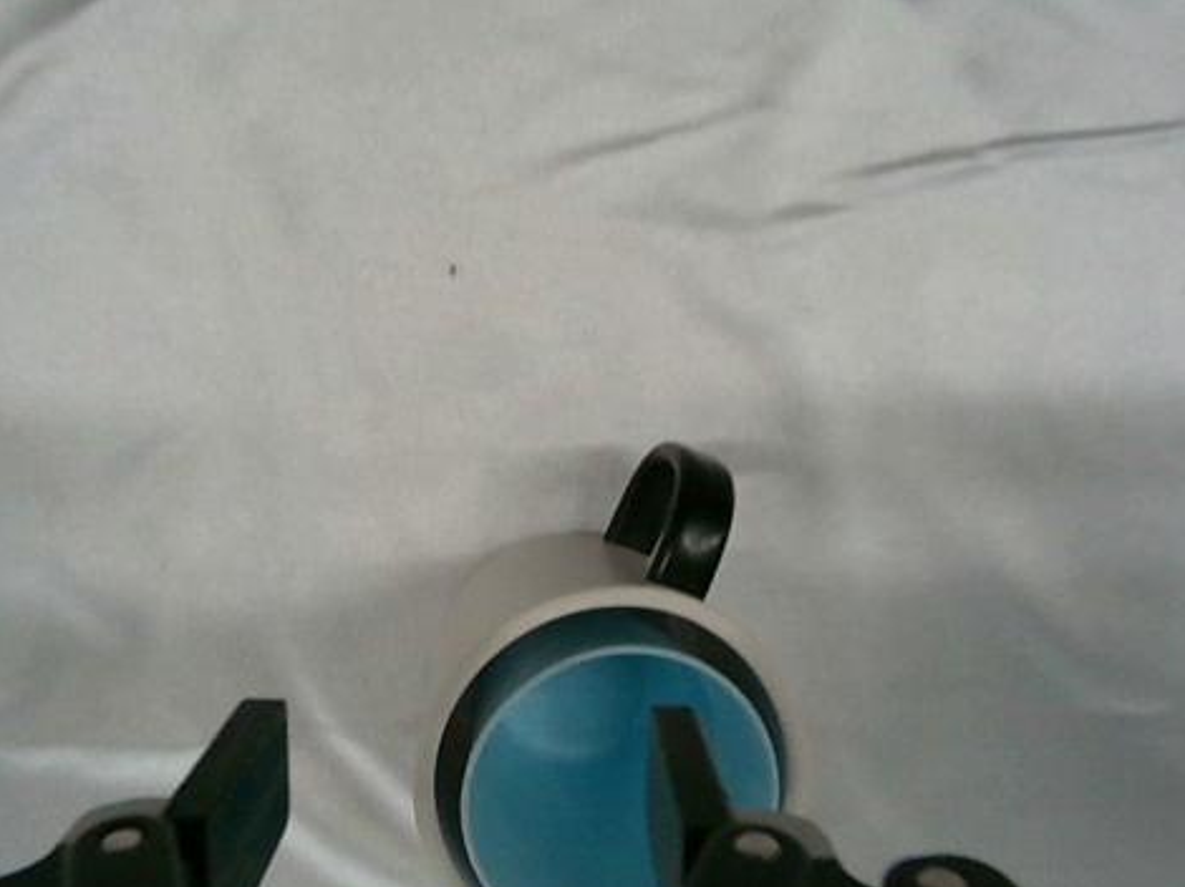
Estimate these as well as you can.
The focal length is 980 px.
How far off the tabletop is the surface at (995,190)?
0.000 m
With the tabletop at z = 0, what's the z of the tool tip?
0.142 m
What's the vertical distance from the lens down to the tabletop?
0.302 m
